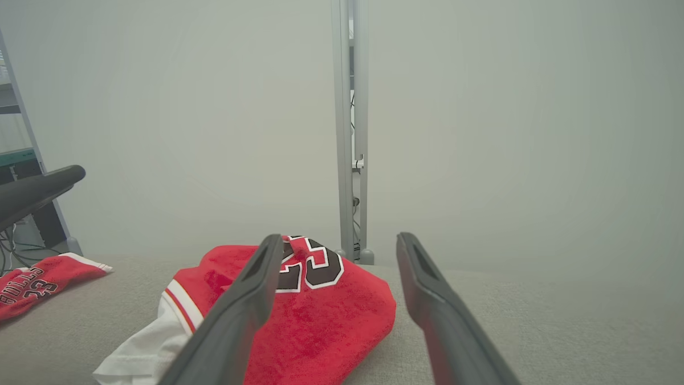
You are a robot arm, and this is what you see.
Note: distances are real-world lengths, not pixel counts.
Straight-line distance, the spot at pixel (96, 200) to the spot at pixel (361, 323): 103.2 cm.
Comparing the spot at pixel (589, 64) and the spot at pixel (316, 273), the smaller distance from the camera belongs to the spot at pixel (316, 273).
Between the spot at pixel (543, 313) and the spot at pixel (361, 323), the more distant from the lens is the spot at pixel (543, 313).
